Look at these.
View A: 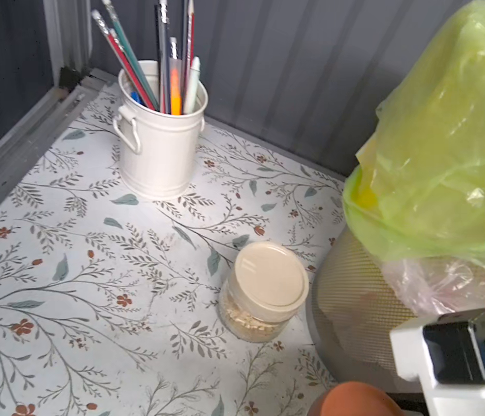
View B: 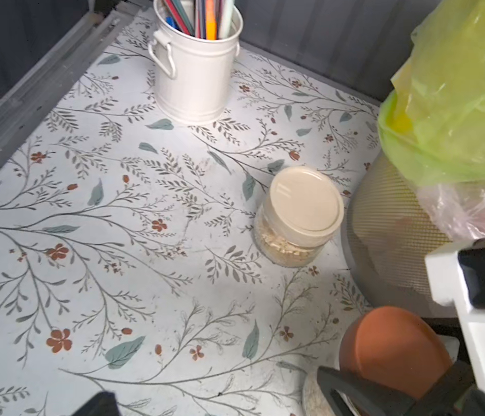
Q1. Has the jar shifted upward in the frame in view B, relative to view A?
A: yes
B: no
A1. A

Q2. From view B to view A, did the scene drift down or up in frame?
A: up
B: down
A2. B

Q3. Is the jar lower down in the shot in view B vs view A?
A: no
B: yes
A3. A

